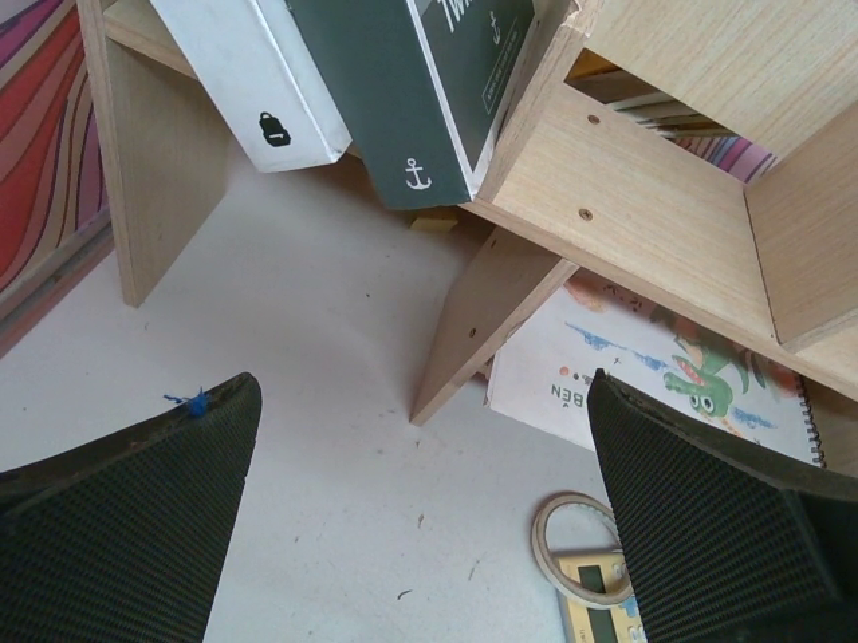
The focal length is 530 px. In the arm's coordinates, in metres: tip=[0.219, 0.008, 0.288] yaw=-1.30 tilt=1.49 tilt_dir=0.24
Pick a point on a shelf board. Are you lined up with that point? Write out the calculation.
Shelf board: pixel (132, 23)
Spot straight below the gripper: (278, 559)
Gap right in the picture: about -0.126 m
Gap up in the picture: about 0.164 m
Picture right, in the arm's axes = (cos(yaw), sin(yaw)) = (cos(-1.30), sin(-1.30)) = (0.267, -0.964)
Picture up, in the arm's axes = (-sin(yaw), cos(yaw)) = (0.964, 0.267)
Move = gap right * picture right + gap up * picture up = -0.126 * (0.267, -0.964) + 0.164 * (0.964, 0.267) = (0.124, 0.165) m
Goal = tip + move = (0.219, 0.008) + (0.124, 0.165) = (0.343, 0.173) m
Length of the move = sqrt(0.124^2 + 0.165^2) = 0.206 m
Lined up (within 0.02 m)? 0.206 >= 0.02, so no
